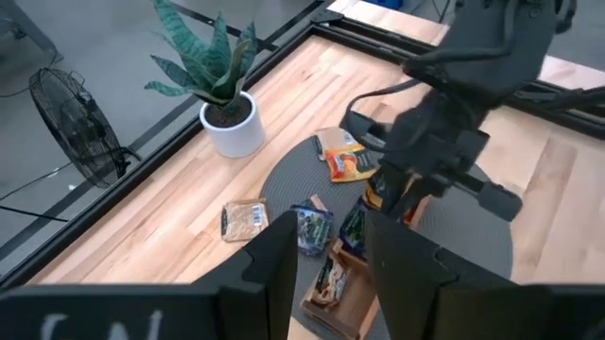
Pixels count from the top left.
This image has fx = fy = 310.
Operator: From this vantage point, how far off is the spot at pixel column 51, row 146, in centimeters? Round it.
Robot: about 174cm
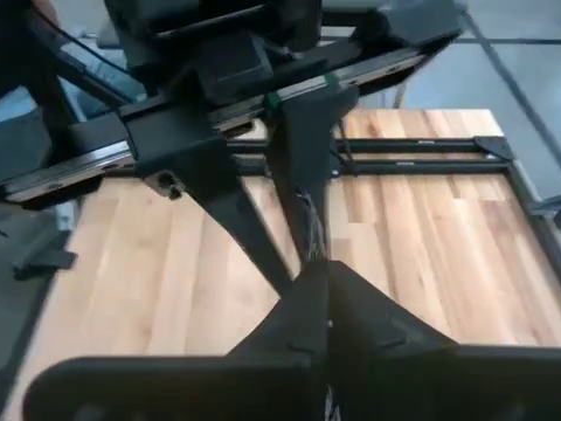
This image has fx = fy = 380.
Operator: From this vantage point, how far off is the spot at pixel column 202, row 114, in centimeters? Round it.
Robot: about 13cm
